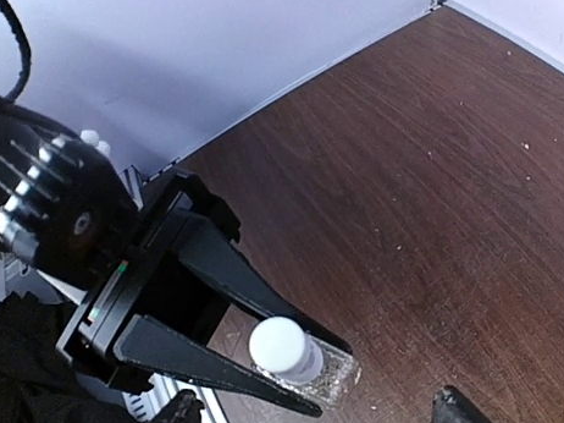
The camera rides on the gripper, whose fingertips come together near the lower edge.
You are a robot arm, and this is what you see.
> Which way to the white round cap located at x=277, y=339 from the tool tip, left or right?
Left.
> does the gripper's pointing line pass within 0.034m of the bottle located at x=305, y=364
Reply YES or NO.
YES.
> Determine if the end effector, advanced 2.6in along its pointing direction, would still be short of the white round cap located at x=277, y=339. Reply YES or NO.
NO.
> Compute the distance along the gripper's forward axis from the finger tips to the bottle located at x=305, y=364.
Approx. 1.1in.
